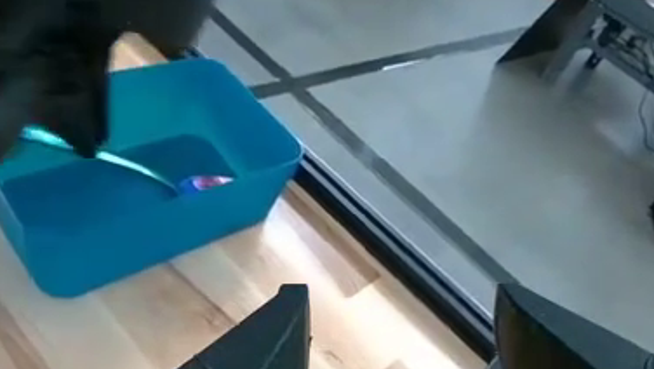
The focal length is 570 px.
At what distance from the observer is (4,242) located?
35.9 centimetres

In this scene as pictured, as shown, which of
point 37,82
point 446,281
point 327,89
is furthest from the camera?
point 327,89

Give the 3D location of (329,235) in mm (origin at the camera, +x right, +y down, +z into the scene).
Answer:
(3, 40, 443)

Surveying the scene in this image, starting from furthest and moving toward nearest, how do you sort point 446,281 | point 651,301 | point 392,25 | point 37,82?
point 392,25
point 651,301
point 446,281
point 37,82

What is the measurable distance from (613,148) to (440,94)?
88.9cm

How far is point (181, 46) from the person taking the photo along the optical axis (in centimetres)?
25.9

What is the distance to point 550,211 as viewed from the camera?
2.076 meters

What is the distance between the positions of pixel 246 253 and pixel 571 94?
2831mm

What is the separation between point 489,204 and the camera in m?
2.002

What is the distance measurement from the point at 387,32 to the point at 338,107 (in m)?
0.754

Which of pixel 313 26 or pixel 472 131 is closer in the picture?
pixel 472 131

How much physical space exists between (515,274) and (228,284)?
1.560 m

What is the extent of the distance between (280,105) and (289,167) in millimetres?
1692

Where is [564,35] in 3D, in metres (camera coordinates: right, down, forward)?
(1.216, -0.760, 2.861)

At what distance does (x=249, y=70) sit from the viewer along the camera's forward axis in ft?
7.087

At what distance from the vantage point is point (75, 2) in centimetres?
24.6

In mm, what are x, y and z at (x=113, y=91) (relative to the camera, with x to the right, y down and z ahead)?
(-151, -66, 416)

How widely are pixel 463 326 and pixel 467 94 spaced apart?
2.250 m

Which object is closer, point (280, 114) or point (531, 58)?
point (280, 114)

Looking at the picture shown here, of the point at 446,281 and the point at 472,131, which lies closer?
the point at 446,281

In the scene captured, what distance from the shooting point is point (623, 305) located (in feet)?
5.967

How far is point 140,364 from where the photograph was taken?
325mm

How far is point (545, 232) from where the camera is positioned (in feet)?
6.495
